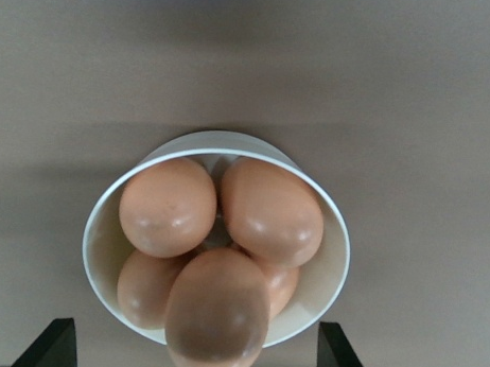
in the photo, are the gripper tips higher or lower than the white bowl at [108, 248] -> In the photo, the gripper tips appear lower than the white bowl at [108, 248].
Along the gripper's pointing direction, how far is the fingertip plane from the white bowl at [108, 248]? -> Only counting the approach direction, the white bowl at [108, 248] is forward of the fingertip plane by 3.4 cm.
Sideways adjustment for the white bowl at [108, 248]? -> The sideways correction needed to align the end effector with the white bowl at [108, 248] is 4.5 cm left.
